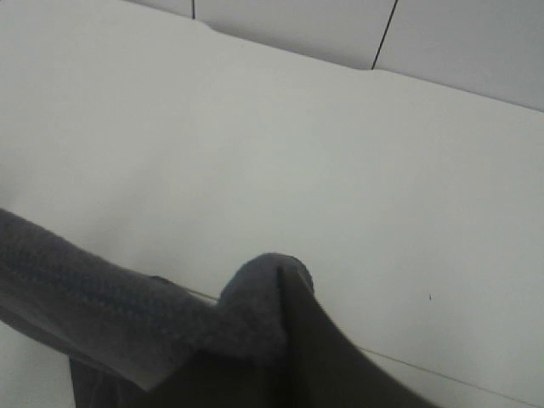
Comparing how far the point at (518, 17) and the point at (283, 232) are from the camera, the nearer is the point at (283, 232).
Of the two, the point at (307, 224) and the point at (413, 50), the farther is the point at (413, 50).
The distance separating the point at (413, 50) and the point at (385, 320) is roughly 52.5 centimeters.
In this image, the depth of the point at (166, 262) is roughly 54.8 centimeters.
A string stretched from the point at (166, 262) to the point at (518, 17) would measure 68.3 centimeters.
